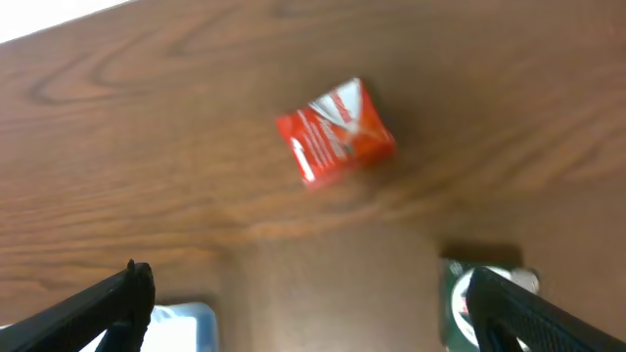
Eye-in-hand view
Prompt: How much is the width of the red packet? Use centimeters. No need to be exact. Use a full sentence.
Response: The red packet is roughly 8 cm across.

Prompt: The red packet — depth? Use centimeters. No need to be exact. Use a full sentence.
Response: The red packet is at a depth of 27 cm.

